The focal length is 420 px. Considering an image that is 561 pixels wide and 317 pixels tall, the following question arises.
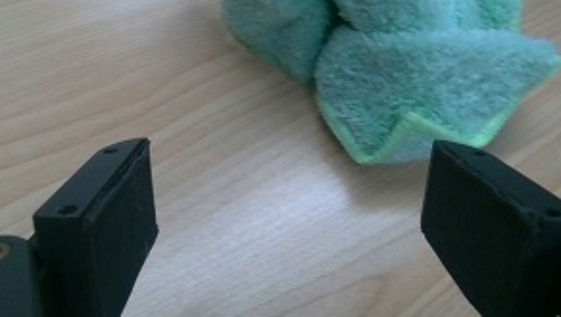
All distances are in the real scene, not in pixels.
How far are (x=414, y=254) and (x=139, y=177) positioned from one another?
0.385ft

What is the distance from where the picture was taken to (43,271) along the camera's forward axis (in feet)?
0.225

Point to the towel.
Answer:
(392,37)

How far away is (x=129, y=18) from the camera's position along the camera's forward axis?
218 millimetres

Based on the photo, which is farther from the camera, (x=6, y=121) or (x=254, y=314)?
(x=6, y=121)

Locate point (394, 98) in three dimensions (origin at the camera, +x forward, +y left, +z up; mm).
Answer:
(161, -43, 22)

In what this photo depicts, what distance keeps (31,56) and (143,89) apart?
0.194 feet

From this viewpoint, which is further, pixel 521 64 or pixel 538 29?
pixel 538 29

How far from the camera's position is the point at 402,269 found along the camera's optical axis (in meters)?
0.161

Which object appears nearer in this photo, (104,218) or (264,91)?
(104,218)

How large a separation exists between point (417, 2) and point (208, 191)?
10.7 cm

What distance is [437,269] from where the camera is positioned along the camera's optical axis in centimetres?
16.3

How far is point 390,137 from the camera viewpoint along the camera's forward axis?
0.526ft

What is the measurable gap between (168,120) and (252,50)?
5.8cm

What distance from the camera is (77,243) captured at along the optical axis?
68 millimetres

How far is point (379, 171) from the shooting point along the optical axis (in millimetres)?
183

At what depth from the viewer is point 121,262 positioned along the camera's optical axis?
81 millimetres

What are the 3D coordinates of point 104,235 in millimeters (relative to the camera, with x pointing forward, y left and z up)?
(73, 32, -14)
